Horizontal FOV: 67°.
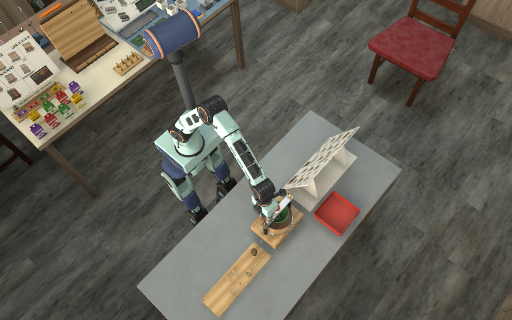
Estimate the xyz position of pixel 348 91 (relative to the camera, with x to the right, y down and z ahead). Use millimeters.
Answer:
(801, -593, 3363)

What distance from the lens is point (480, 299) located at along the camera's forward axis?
2.496 meters

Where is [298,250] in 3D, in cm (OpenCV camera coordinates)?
(20.8, 44.3, 190.0)

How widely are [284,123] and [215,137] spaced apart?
1.406 m

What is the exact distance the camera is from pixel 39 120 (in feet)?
7.622

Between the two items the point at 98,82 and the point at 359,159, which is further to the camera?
the point at 98,82

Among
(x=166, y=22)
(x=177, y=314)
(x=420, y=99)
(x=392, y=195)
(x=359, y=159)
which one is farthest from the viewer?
(x=420, y=99)

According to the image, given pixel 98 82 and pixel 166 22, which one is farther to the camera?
pixel 98 82

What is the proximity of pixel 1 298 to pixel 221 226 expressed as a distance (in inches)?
70.73

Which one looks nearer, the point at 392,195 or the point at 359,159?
the point at 359,159

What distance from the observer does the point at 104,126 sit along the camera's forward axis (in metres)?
3.304

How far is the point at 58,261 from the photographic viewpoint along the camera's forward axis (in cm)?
275.0

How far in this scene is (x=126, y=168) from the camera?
3093 mm

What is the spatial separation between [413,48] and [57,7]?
2671 mm

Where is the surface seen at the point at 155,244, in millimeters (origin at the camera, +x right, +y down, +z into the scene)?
(-719, 604, 2777)

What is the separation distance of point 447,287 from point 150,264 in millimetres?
1998

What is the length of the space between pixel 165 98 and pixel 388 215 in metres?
2.084

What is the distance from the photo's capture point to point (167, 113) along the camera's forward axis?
3339 mm

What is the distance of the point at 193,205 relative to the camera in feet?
7.260

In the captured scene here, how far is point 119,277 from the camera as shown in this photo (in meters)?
2.674

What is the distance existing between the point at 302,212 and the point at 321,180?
0.211 meters

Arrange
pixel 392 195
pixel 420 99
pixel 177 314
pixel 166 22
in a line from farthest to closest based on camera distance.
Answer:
pixel 420 99 > pixel 392 195 > pixel 177 314 > pixel 166 22

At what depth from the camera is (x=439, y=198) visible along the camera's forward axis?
2.845m
